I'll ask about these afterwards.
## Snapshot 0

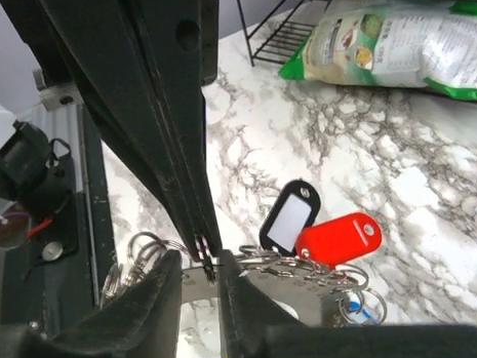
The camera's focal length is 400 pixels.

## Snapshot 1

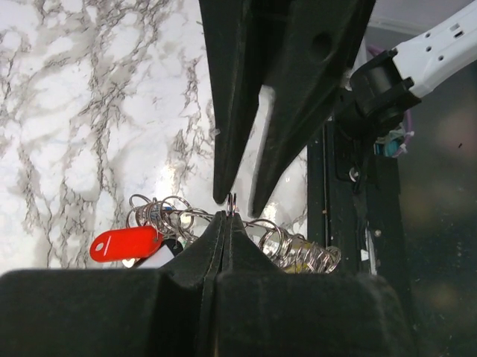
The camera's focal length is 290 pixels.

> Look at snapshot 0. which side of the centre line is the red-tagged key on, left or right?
right
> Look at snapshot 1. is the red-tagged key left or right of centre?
left
